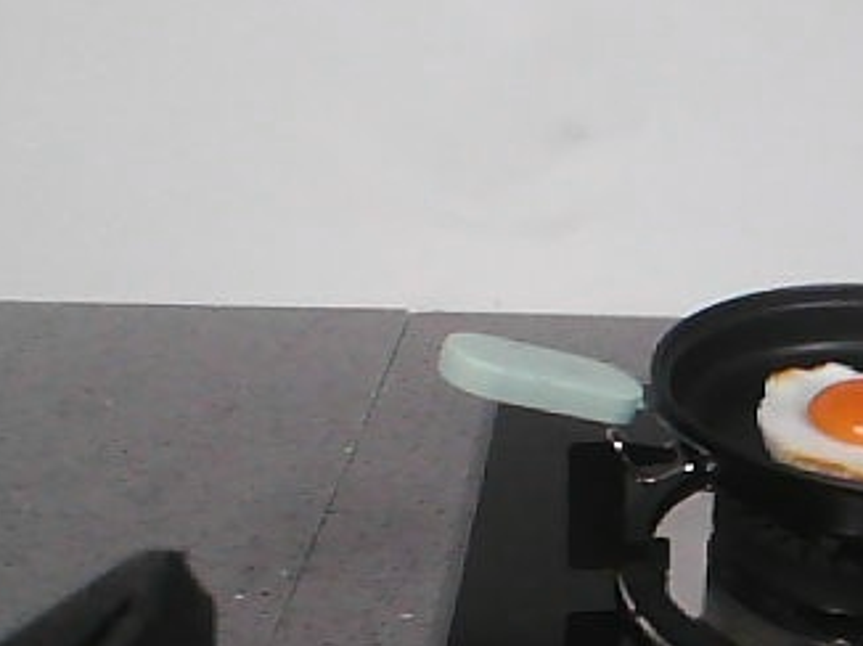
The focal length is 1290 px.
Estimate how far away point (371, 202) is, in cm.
71.6
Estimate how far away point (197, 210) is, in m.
0.718
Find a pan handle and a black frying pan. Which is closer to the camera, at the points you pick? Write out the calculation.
Pan handle: pixel (506, 371), depth ≈ 37.5 cm
Black frying pan: pixel (713, 358), depth ≈ 49.3 cm
Comparison: 37.5 < 49.3
Answer: pan handle
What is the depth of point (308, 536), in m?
0.516
